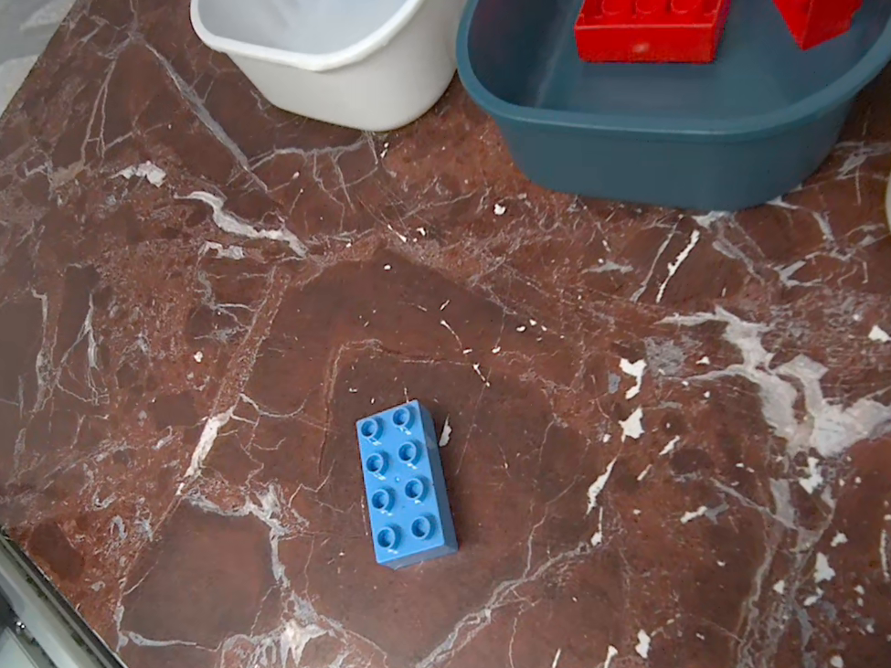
- How long is the blue brick located at (x=397, y=435) at its longest point?
A: 2.5 inches B: 1.2 inches C: 5.2 inches D: 10.5 inches
- A
- the depth at the blue brick located at (x=397, y=435)?
A: 51.9 inches B: 23.9 inches C: 11.0 inches
- C
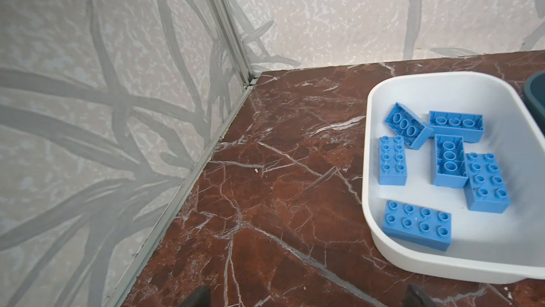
- the depth at the white tub?
A: 7.6 inches B: 4.7 inches C: 19.6 inches D: 12.2 inches
- A
